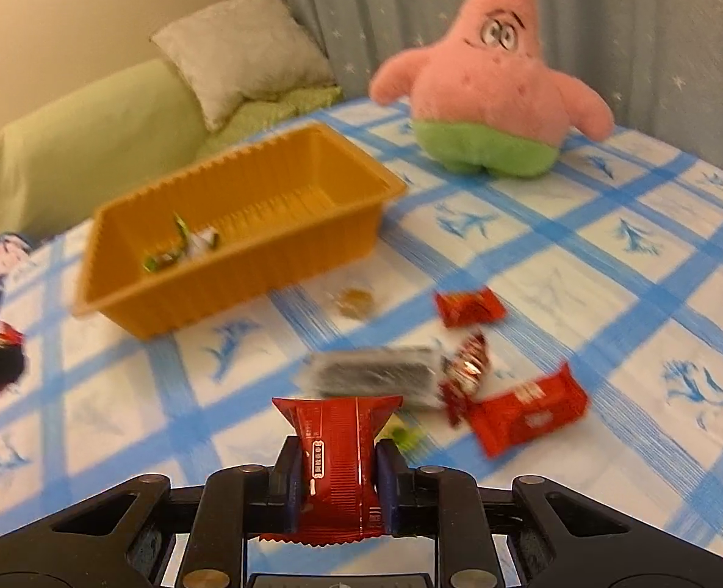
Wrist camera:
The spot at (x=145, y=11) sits 1.245 meters from the camera.
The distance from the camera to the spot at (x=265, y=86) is 1.184 meters.
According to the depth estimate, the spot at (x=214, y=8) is 1.162 meters from the camera.
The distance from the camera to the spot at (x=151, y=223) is 0.458 meters.
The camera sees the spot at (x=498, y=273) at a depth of 0.340 meters.
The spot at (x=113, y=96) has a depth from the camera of 1.151 meters.
